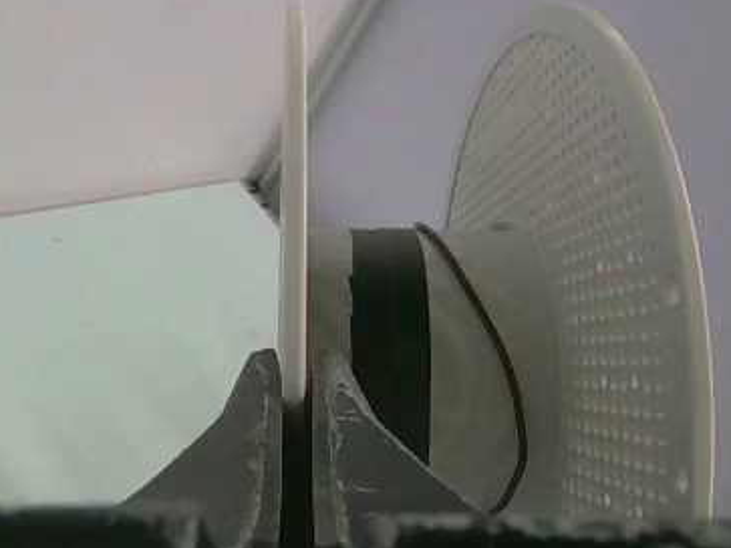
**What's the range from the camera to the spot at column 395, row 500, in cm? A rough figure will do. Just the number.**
8

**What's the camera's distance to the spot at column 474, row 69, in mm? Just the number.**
969

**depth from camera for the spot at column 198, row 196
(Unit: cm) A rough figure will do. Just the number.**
106

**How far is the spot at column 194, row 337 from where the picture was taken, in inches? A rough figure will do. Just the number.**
34

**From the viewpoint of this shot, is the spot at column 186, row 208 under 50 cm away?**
No.

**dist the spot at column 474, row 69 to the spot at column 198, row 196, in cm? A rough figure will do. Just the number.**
40

